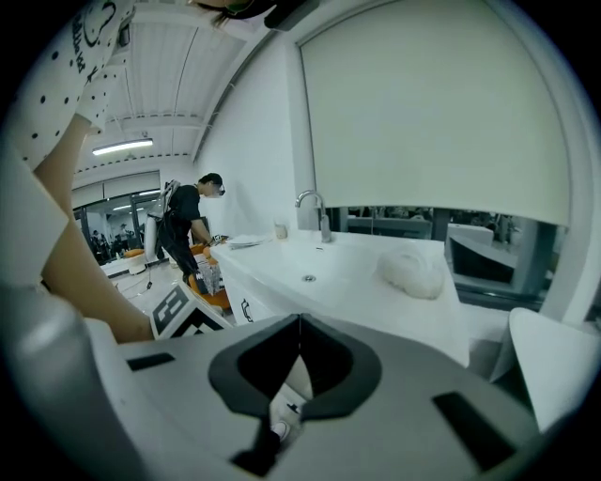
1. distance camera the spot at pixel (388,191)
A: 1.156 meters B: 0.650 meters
B
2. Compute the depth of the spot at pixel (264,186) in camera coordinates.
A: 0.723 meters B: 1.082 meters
B
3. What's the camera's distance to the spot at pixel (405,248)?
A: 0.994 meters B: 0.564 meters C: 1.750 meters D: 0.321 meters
D
